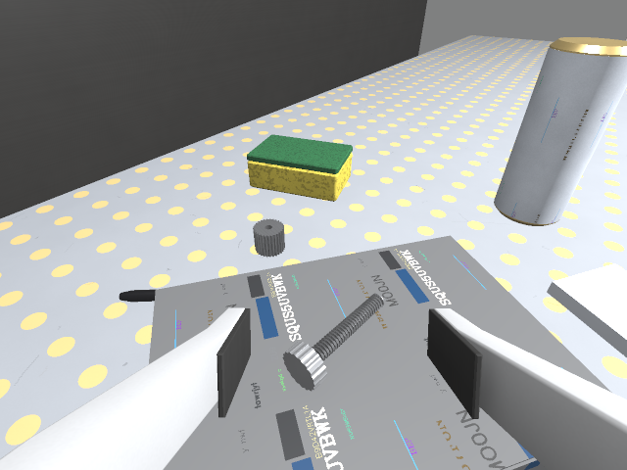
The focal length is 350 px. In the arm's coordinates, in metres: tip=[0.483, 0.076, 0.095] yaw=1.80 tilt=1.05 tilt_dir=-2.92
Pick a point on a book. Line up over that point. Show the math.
Book: at (368, 373)
Where the gripper would land, going straight down: (336, 369)
Offset right in the picture: about 0.015 m
Offset up in the picture: about -0.002 m
Picture right, in the arm's axes = (cos(yaw), sin(yaw)) = (cos(1.80), sin(1.80)) = (-0.227, 0.974)
Picture up, in the arm's axes = (-sin(yaw), cos(yaw)) = (-0.974, -0.227)
Move = offset right * picture right + offset up * picture up = 0.015 * (-0.227, 0.974) + (-0.002) * (-0.974, -0.227) = (-0.001, 0.015) m
Goal = tip + move = (0.483, 0.076) + (-0.001, 0.015) = (0.482, 0.091) m
Length of the move = sqrt((-0.001)^2 + 0.015^2) = 0.015 m
Lined up to begin with (within 0.02 m)? 0.015 < 0.02, so yes
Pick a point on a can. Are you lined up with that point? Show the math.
Can: at (561, 127)
Where the gripper would land, going straight down: (336, 369)
Offset right in the picture: about 0.162 m
Offset up in the picture: about 0.150 m
Picture right, in the arm's axes = (cos(yaw), sin(yaw)) = (cos(1.80), sin(1.80)) = (-0.227, 0.974)
Picture up, in the arm's axes = (-sin(yaw), cos(yaw)) = (-0.974, -0.227)
Move = offset right * picture right + offset up * picture up = 0.162 * (-0.227, 0.974) + 0.150 * (-0.974, -0.227) = (-0.183, 0.124) m
Goal = tip + move = (0.483, 0.076) + (-0.183, 0.124) = (0.300, 0.200) m
Length of the move = sqrt((-0.183)^2 + 0.124^2) = 0.221 m
Lined up (within 0.02 m)? 0.221 >= 0.02, so no
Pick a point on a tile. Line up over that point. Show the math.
Tile: at (598, 302)
Where the gripper would land, going straight down: (336, 369)
Offset right in the picture: about 0.162 m
Offset up in the picture: about 0.056 m
Picture right, in the arm's axes = (cos(yaw), sin(yaw)) = (cos(1.80), sin(1.80)) = (-0.227, 0.974)
Picture up, in the arm's axes = (-sin(yaw), cos(yaw)) = (-0.974, -0.227)
Move = offset right * picture right + offset up * picture up = 0.162 * (-0.227, 0.974) + 0.056 * (-0.974, -0.227) = (-0.091, 0.145) m
Goal = tip + move = (0.483, 0.076) + (-0.091, 0.145) = (0.392, 0.221) m
Length of the move = sqrt((-0.091)^2 + 0.145^2) = 0.171 m
Lined up to begin with (within 0.02 m)? 0.171 >= 0.02, so no
